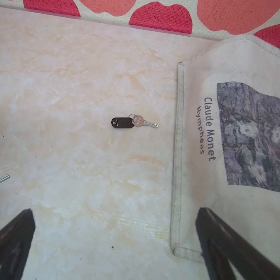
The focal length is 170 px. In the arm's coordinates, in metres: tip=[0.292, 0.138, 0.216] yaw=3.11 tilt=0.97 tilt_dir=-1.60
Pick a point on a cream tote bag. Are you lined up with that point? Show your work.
Cream tote bag: pixel (251, 212)
Spot straight below the gripper: (114, 219)
Gap right in the picture: about 0.167 m
Gap up in the picture: about 0.006 m
Picture right, in the arm's axes = (cos(yaw), sin(yaw)) = (cos(3.11), sin(3.11)) = (-1.000, 0.032)
Picture up, in the arm's axes = (-sin(yaw), cos(yaw)) = (-0.032, -1.000)
Move = gap right * picture right + gap up * picture up = 0.167 * (-1.000, 0.032) + 0.006 * (-0.032, -1.000) = (-0.167, -0.001) m
Target = tip + move = (0.292, 0.138) + (-0.167, -0.001) = (0.125, 0.137) m
Distance to move = sqrt((-0.167)^2 + (-0.001)^2) = 0.167 m
Lined up (within 0.02 m)? 0.167 >= 0.02, so no
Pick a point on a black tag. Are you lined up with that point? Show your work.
Black tag: pixel (132, 122)
Spot straight below the gripper: (114, 219)
Gap right in the picture: about 0.038 m
Gap up in the picture: about 0.163 m
Picture right, in the arm's axes = (cos(yaw), sin(yaw)) = (cos(3.11), sin(3.11)) = (-1.000, 0.032)
Picture up, in the arm's axes = (-sin(yaw), cos(yaw)) = (-0.032, -1.000)
Move = gap right * picture right + gap up * picture up = 0.038 * (-1.000, 0.032) + 0.163 * (-0.032, -1.000) = (-0.043, -0.162) m
Target = tip + move = (0.292, 0.138) + (-0.043, -0.162) = (0.249, -0.024) m
Distance to move = sqrt((-0.043)^2 + (-0.162)^2) = 0.168 m
Lined up (within 0.02 m)? 0.168 >= 0.02, so no
